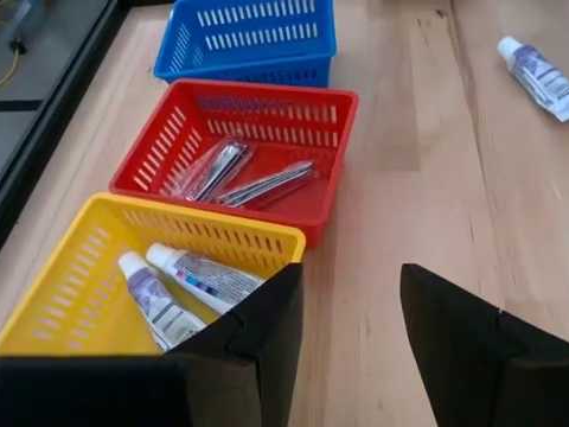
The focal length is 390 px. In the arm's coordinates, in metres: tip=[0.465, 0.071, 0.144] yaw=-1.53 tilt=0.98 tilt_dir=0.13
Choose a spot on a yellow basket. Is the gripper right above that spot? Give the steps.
Yellow basket: pixel (69, 301)
Going straight down, the gripper lands at: (370, 390)
Offset right in the picture ≈ -0.186 m
Offset up in the picture ≈ 0.050 m
Picture right, in the arm's axes = (cos(yaw), sin(yaw)) = (cos(-1.53), sin(-1.53)) = (0.041, -0.999)
Picture up, in the arm's axes = (-sin(yaw), cos(yaw)) = (0.999, 0.041)
Move = offset right · picture right + offset up · picture up = -0.186 · (0.041, -0.999) + 0.050 · (0.999, 0.041) = (0.042, 0.188) m
Target = tip + move = (0.465, 0.071) + (0.042, 0.188) = (0.507, 0.259) m
Distance to move = √(0.042² + 0.188²) = 0.193 m
Lined up (within 0.02 m)? 0.193 ≥ 0.02, so no
